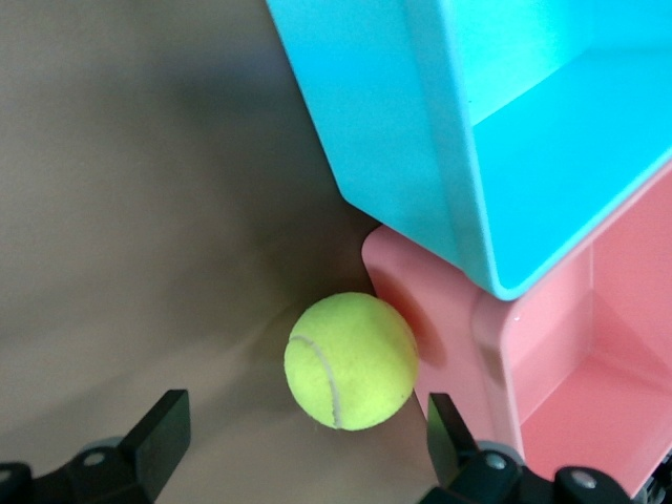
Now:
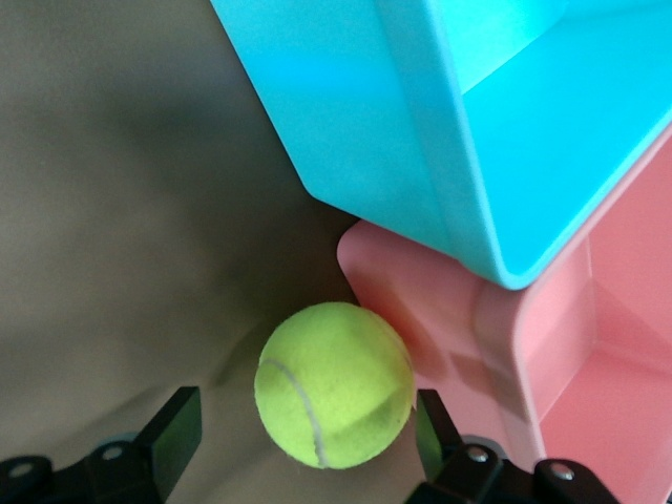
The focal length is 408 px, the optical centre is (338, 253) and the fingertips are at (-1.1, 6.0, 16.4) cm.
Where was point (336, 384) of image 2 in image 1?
[355, 361]
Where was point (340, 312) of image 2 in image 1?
[362, 302]
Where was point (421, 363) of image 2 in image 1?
[425, 353]
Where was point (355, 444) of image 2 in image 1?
[366, 411]
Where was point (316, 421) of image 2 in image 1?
[336, 389]
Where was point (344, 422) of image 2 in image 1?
[359, 392]
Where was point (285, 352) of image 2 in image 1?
[313, 330]
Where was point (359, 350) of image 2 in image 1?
[376, 335]
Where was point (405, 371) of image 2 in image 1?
[412, 356]
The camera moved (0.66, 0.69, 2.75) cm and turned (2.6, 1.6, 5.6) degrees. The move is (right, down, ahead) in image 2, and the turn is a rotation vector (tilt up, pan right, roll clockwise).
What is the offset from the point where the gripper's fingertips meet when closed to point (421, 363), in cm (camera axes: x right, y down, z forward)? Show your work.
In image 1: (425, 353)
Lens distortion: small
With the camera's turn undone = (425, 353) rotated by (-2.6, -1.6, -5.6) degrees = (424, 364)
Shift in x = 424 - 421 = 3 px, too small to triangulate
Depth by eye ≈ 18.8 cm
Right of the camera = (x - centre x) * depth / focal length = (421 - 338) * 18.8 / 408 = 3.8 cm
Down from the camera = (y - centre y) * depth / focal length = (363 - 253) * 18.8 / 408 = 5.1 cm
From the fingertips = (right, down, depth) - fingertips = (3.8, 5.1, 18.8) - (-1.1, 6.0, 16.4) = (4.9, -0.9, 2.4) cm
Is that point where the fingertips would close? no
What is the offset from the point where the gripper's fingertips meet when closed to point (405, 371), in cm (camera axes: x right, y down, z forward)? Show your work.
In image 1: (412, 356)
Lens distortion: small
With the camera's turn undone = (412, 356) rotated by (-2.6, -1.6, -5.6) degrees = (412, 368)
Shift in x = 412 - 405 = 7 px, too small to triangulate
Depth by eye ≈ 16.3 cm
Right of the camera = (x - centre x) * depth / focal length = (405 - 338) * 16.3 / 408 = 2.7 cm
Down from the camera = (y - centre y) * depth / focal length = (371 - 253) * 16.3 / 408 = 4.7 cm
From the fingertips = (right, down, depth) - fingertips = (2.7, 4.7, 16.3) - (-1.1, 6.0, 16.4) = (3.8, -1.3, -0.1) cm
Is that point where the fingertips would close? maybe
